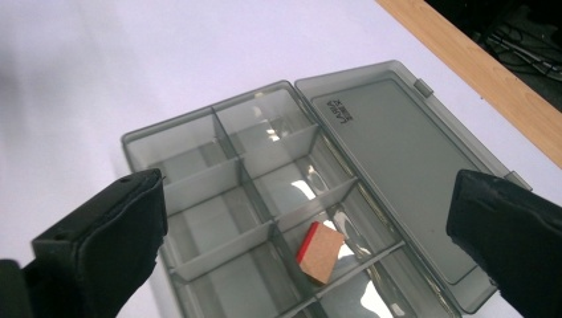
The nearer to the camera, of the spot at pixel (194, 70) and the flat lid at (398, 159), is the flat lid at (398, 159).
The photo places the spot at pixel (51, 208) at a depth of 20.3 cm.
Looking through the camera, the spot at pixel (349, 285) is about 19.5 cm away.
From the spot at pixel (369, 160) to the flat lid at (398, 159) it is 2.8 cm.
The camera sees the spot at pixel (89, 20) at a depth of 30.3 cm.
